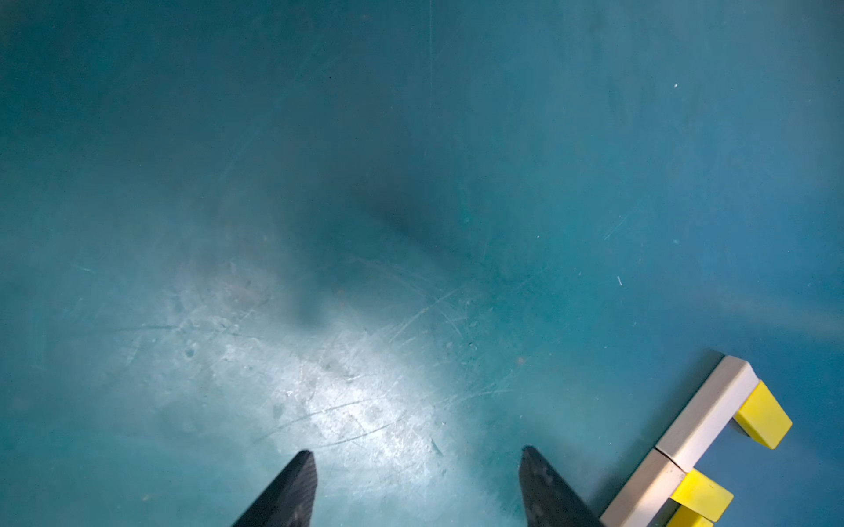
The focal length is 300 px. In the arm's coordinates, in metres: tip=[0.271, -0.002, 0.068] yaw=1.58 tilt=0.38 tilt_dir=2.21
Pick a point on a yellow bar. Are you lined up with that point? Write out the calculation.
Yellow bar: pixel (763, 420)
Going straight down, the gripper lands at: (386, 350)
Error right in the picture ≈ 0.308 m
Error up in the picture ≈ -0.103 m
Picture right, in the arm's axes = (cos(yaw), sin(yaw)) = (cos(1.58), sin(1.58)) = (-0.009, 1.000)
Picture up, in the arm's axes = (-sin(yaw), cos(yaw)) = (-1.000, -0.009)
Move = error right * picture right + error up * picture up = 0.308 * (-0.009, 1.000) + (-0.103) * (-1.000, -0.009) = (0.100, 0.309) m
Goal = tip + move = (0.271, -0.002) + (0.100, 0.309) = (0.371, 0.307) m
Length of the move = sqrt(0.100^2 + 0.309^2) = 0.325 m
Lined up (within 0.02 m)? 0.325 >= 0.02, so no
